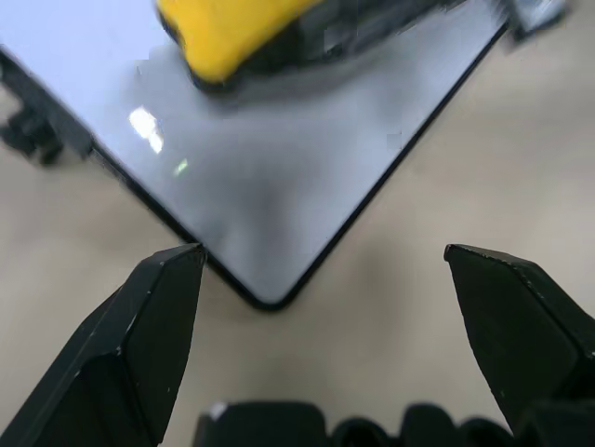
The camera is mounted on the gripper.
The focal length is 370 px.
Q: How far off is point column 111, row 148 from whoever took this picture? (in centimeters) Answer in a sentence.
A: The camera is separated from point column 111, row 148 by 12.7 cm.
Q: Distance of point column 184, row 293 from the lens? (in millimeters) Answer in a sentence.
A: Point column 184, row 293 sits 85 mm from the camera.
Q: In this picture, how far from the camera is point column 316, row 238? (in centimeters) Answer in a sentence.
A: The camera sees point column 316, row 238 at a depth of 15.3 cm.
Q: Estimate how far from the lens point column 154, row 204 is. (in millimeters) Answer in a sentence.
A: Point column 154, row 204 appears at a camera distance of 132 mm.
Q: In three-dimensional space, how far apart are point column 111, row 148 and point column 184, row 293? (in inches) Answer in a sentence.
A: distance from point column 111, row 148 to point column 184, row 293 is roughly 2.8 in
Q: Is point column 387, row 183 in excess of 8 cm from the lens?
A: yep
